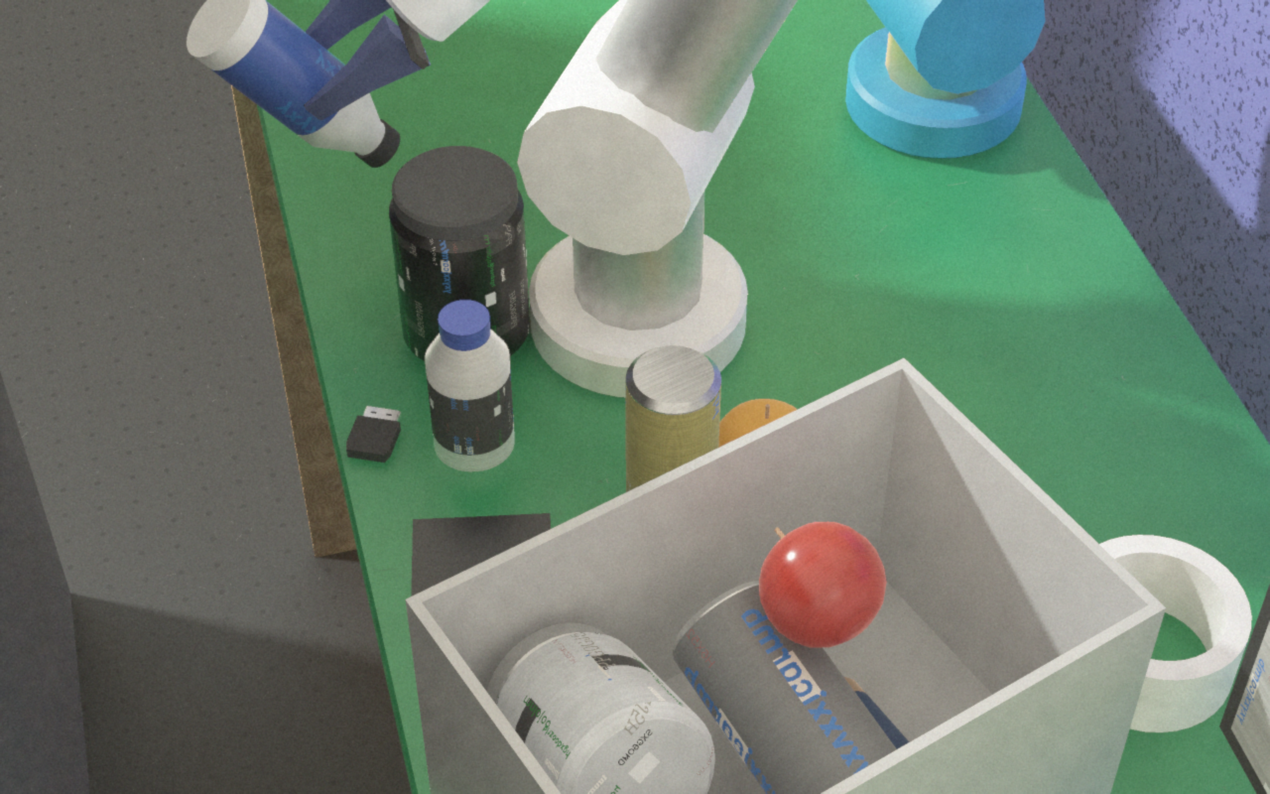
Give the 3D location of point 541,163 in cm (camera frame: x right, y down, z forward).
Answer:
(-5.5, -13.7, 119.5)

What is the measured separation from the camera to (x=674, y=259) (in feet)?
4.13

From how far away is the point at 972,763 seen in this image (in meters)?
0.95

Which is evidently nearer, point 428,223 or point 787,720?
point 787,720

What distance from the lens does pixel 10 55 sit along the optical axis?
3019 mm

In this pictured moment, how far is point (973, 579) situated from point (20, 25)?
2354mm

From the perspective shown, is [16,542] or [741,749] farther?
[16,542]

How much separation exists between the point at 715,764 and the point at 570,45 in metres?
0.66

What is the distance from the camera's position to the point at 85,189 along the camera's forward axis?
280.6 cm

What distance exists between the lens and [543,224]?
4.646 feet

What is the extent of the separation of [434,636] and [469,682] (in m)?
0.03

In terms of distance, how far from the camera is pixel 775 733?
1000 mm

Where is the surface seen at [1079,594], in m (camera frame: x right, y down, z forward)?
(0.221, 0.098, 1.015)

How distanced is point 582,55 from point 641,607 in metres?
0.34

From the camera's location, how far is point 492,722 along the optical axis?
0.92 meters

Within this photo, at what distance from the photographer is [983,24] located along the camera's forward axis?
4.578 feet

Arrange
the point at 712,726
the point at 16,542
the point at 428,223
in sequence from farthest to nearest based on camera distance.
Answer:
the point at 16,542, the point at 428,223, the point at 712,726
